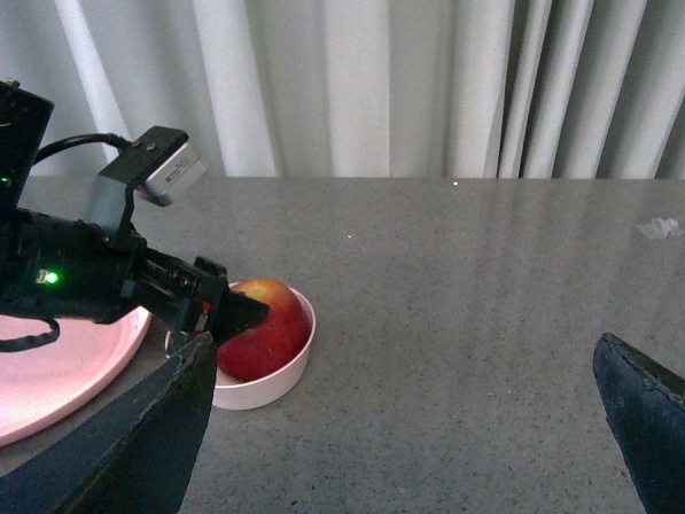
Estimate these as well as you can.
In the gripper's forward direction, the gap from the tips to the plate @ x=47, y=381 measures 7.5 in.
The in-plane displacement between the gripper axis and the plate @ x=47, y=381 amounts to 10.8 in left and 8.5 in down.
The forward offset of the apple from the gripper's fingertips along the approach axis is 7.5 in.
Compared with the jaws, the apple is off to the left.
